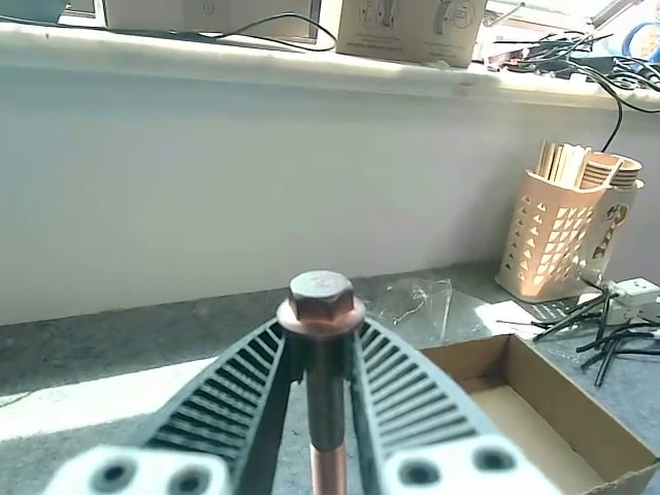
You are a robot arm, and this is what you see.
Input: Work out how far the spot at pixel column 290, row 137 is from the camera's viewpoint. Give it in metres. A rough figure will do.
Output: Somewhere near 0.50 metres.
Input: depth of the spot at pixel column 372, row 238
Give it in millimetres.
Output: Looks like 603 millimetres.
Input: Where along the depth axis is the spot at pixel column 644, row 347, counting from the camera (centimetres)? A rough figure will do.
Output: I'd say 55 centimetres.
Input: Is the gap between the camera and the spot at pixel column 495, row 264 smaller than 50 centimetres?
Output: No
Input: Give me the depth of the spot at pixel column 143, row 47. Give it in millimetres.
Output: Approximately 371 millimetres.
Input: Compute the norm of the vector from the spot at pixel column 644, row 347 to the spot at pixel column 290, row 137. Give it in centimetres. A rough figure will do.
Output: They're about 48 centimetres apart.
